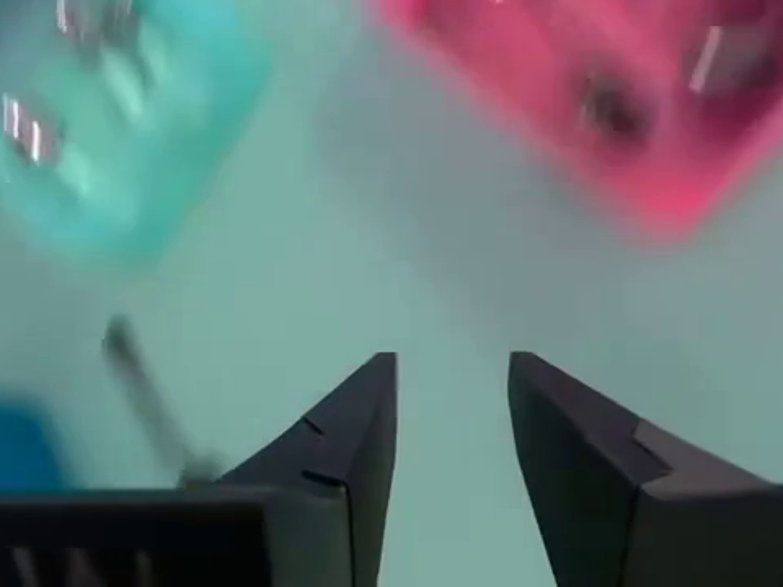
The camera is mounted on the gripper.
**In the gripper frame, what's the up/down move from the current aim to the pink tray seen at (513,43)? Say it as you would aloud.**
eighty-four millimetres up

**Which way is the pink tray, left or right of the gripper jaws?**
right

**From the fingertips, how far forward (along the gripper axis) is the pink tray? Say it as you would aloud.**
two hundred twenty-seven millimetres

